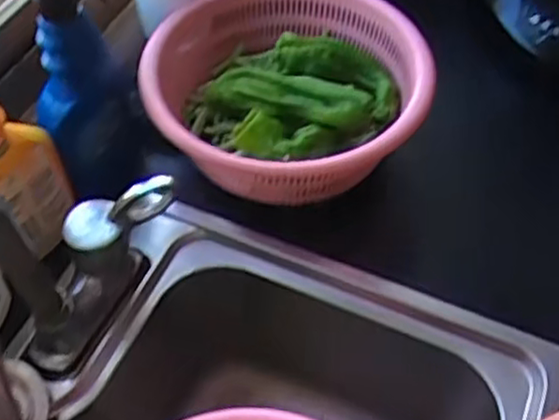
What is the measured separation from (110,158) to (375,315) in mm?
296

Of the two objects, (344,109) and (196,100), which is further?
(196,100)

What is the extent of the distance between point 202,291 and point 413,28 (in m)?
0.310

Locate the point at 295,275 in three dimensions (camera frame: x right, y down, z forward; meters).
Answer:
(0.014, 0.058, 0.640)

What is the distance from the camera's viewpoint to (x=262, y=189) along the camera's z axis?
61.2 cm

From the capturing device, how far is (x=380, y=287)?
624 mm

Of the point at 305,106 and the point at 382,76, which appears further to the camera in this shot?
the point at 382,76

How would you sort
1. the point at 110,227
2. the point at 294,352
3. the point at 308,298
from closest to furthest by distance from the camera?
the point at 110,227 < the point at 308,298 < the point at 294,352

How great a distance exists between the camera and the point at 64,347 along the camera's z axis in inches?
22.57

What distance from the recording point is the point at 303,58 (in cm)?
66.2

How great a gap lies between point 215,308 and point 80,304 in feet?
0.467

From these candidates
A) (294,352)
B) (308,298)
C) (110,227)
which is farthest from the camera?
(294,352)

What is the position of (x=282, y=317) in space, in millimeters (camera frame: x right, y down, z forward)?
(3, 102, 679)

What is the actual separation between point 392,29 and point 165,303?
0.329m

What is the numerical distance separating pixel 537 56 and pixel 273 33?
27.7cm

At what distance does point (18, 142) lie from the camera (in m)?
0.560

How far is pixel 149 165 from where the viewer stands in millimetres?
738

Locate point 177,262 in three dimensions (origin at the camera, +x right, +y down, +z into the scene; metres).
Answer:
(-0.093, 0.048, 0.653)

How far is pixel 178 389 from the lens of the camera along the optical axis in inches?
29.17

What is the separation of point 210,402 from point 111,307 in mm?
198

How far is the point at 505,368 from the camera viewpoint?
58.9 cm

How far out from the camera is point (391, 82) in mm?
672

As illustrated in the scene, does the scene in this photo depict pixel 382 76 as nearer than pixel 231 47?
Yes
